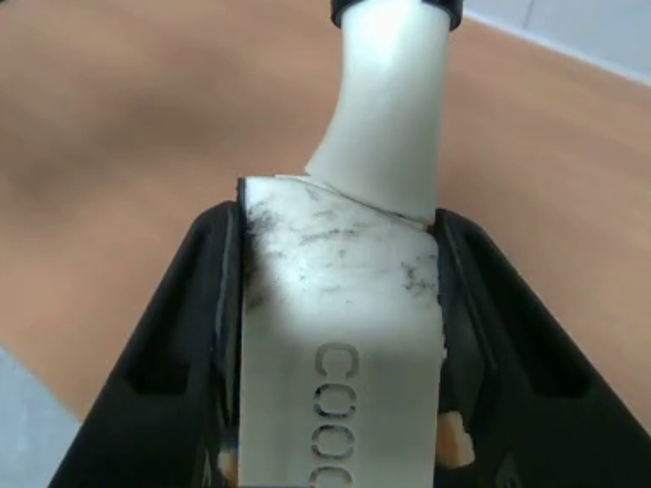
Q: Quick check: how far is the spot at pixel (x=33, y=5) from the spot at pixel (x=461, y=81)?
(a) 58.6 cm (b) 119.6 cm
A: (a)
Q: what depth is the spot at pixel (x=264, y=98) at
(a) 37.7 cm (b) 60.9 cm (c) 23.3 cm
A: (b)
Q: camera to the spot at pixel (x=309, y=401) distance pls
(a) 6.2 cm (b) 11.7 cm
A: (b)
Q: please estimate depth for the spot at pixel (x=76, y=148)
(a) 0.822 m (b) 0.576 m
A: (b)
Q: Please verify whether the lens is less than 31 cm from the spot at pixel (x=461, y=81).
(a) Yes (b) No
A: (b)
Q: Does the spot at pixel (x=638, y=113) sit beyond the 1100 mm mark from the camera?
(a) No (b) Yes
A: (a)
